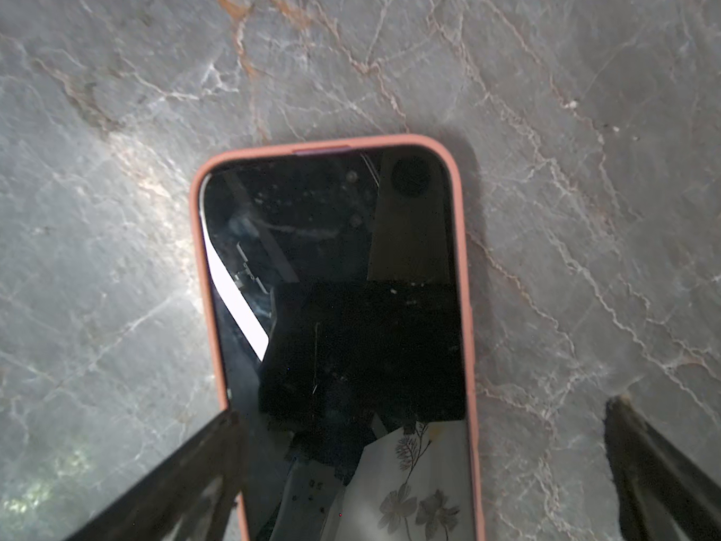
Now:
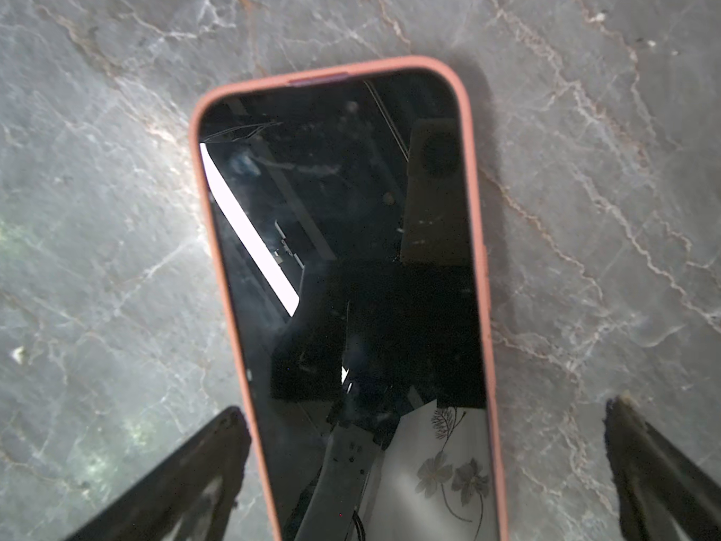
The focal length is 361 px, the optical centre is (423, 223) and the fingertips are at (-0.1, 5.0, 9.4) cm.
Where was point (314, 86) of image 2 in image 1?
[317, 156]
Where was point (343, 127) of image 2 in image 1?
[343, 195]
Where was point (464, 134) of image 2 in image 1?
[455, 200]
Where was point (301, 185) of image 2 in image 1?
[298, 249]
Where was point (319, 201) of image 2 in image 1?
[316, 263]
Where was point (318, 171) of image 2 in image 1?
[316, 235]
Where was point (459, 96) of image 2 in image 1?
[450, 168]
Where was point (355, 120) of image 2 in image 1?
[355, 188]
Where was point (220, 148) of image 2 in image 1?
[220, 209]
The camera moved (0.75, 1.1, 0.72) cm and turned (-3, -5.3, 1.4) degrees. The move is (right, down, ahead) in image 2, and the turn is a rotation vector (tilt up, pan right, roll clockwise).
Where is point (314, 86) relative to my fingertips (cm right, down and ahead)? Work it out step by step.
Match in image 1: (317, 156)
Lens distortion: small
Without the rotation = (317, 156) rotated by (3, 5.3, -1.4) degrees = (350, 140)
Disparity in y = 140 - 86 = 54 px
Pixels from centre = 140 - 223 = -83 px
Depth = (focal length * move down - pixels from centre * move ahead) / disparity = (361 * 1.1 - (-83) * 0.72) / 54 = (397.1 - (-59.76)) / 54 = 456.86 / 54 = 8.5 cm
Right of the camera ~ -2.6 cm
Down from the camera ~ -3.0 cm
From the fingertips = (right, down, depth) - fingertips = (-2.6, -3.0, 8.5) - (-0.1, 5.0, 9.4) = (-2.5, -8.0, -0.9) cm
Between the fingers? no
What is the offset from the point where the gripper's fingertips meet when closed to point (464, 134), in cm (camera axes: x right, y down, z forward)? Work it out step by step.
Match in image 1: (455, 200)
Lens distortion: small
Without the rotation = (455, 200) rotated by (3, 5.3, -1.4) degrees = (488, 179)
Disparity in y = 179 - 134 = 45 px
Pixels from centre = 179 - 223 = -44 px
Depth = (focal length * move down - pixels from centre * move ahead) / disparity = (361 * 1.1 - (-44) * 0.72) / 45 = (397.1 - (-31.68)) / 45 = 428.78 / 45 = 9.5 cm
Right of the camera ~ 1.1 cm
Down from the camera ~ -2.2 cm
From the fingertips = (right, down, depth) - fingertips = (1.1, -2.2, 9.5) - (-0.1, 5.0, 9.4) = (1.2, -7.2, 0.1) cm
Between the fingers? no
